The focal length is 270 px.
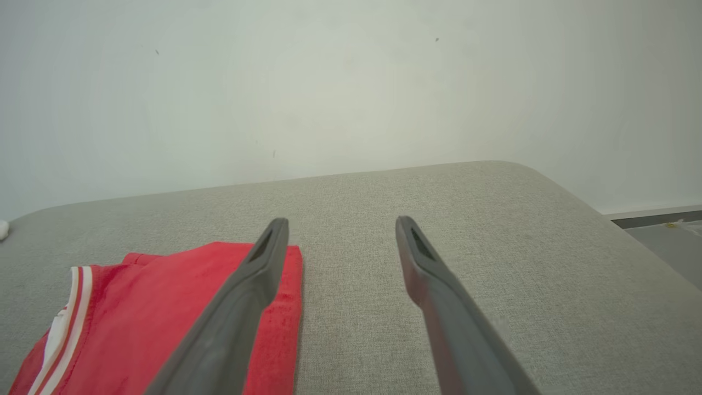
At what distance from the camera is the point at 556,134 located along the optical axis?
0.641m

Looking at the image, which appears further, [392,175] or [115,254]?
[392,175]

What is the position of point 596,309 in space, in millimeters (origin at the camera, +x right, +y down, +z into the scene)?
(208, 79, 217)

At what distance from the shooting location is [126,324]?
0.208 meters

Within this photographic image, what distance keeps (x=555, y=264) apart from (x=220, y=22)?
2.258 ft

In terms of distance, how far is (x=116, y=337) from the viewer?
201mm

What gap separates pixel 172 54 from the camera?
54.8 centimetres

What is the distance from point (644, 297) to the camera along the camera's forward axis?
0.222 metres

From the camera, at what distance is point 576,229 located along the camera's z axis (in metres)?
0.306

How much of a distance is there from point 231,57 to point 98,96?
330 mm

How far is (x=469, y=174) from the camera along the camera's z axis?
1.452 ft

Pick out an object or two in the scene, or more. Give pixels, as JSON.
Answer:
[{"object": "folded garment", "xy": [165, 297]}]

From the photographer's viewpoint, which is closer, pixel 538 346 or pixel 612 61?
pixel 538 346

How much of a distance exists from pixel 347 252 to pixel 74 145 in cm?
79.3

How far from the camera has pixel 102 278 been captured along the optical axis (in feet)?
0.787

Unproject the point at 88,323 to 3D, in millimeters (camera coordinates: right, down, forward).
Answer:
(-223, 91, 217)

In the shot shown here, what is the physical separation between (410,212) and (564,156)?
0.586 metres

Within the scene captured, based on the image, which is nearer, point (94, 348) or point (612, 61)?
point (94, 348)
